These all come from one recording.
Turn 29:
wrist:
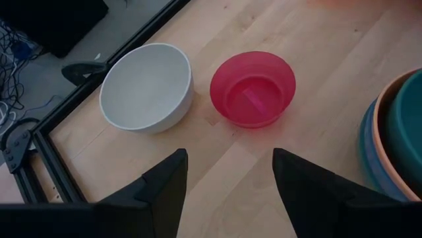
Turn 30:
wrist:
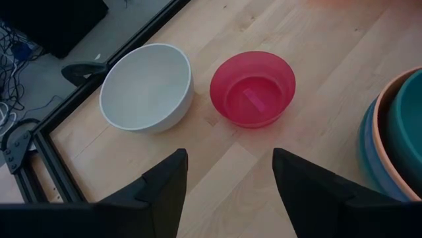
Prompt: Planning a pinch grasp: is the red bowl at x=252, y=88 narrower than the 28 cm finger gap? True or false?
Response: true

